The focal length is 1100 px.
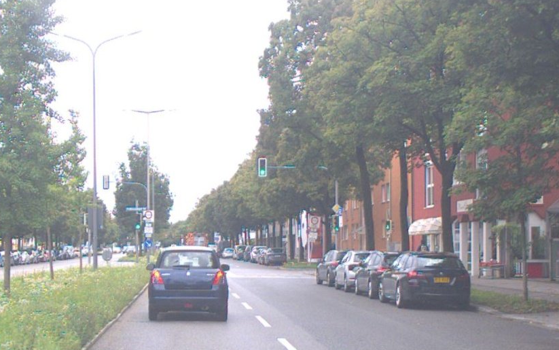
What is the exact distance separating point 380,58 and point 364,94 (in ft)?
4.58

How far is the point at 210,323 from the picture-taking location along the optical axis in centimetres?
2223

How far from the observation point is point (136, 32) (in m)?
48.0

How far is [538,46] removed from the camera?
2164 centimetres

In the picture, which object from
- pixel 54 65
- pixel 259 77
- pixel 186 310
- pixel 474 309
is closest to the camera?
pixel 186 310

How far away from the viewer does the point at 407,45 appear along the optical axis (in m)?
36.4

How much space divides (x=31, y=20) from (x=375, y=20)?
1389 centimetres

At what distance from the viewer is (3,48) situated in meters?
23.5

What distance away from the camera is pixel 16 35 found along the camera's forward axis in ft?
76.2

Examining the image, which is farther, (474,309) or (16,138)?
(474,309)

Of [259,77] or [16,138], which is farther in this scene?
[259,77]

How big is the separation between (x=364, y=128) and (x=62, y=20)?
16498 mm

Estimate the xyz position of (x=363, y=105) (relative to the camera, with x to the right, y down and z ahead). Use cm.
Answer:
(277, -219, 3693)

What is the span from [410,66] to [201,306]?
47.5 feet

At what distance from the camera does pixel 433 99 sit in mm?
33579

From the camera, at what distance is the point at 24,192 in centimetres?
2311

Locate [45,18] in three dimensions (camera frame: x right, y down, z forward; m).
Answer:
(-4.99, -3.19, 23.38)

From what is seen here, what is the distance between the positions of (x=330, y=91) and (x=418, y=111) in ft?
12.2

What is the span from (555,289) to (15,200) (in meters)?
18.9

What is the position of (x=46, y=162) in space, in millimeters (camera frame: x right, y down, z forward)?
(-4858, -261, 22674)

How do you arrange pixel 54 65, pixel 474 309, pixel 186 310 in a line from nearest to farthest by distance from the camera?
1. pixel 186 310
2. pixel 54 65
3. pixel 474 309

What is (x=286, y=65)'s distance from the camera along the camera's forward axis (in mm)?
48068
